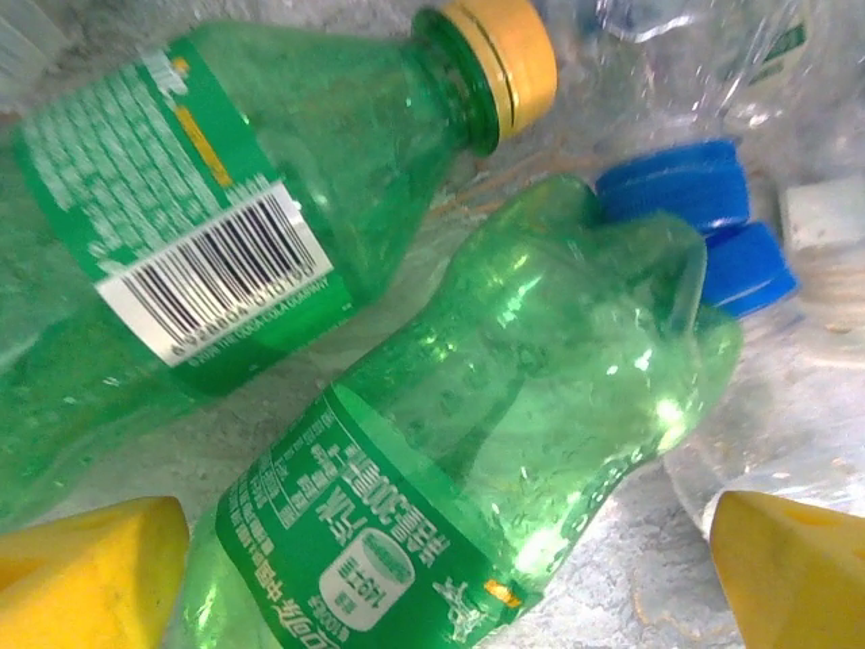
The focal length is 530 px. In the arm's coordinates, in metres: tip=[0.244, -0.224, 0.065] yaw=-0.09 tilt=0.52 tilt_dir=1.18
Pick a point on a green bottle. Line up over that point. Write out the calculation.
Green bottle: pixel (514, 392)
Spot straight below the gripper: (446, 524)
Error right in the image: about 0.010 m
Error up in the image: about 0.024 m
Image right, in the arm's axes = (cos(yaw), sin(yaw)) = (cos(-0.09), sin(-0.09)) = (0.996, -0.090)
Image up, in the arm's axes = (-sin(yaw), cos(yaw)) = (0.090, 0.996)
Move = error right * image right + error up * image up = 0.010 * (0.996, -0.090) + 0.024 * (0.090, 0.996) = (0.012, 0.023) m
Target = tip + move = (0.244, -0.224) + (0.012, 0.023) = (0.256, -0.201) m
Distance to move = sqrt(0.012^2 + 0.023^2) = 0.026 m
Lined up already (within 0.02 m)? 0.026 >= 0.02, so no
